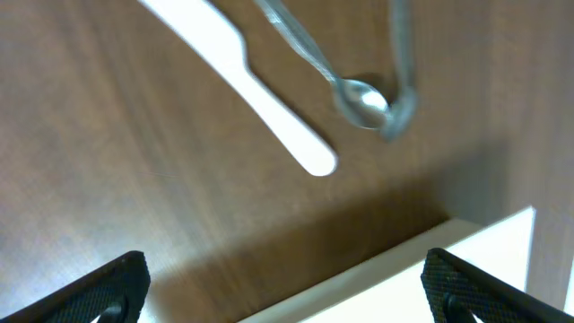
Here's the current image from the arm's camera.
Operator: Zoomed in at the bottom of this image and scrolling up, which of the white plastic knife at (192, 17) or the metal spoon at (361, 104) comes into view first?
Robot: the metal spoon
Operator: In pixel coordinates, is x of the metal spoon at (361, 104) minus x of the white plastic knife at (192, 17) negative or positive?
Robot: positive
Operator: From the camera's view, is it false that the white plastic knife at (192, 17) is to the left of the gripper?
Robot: no
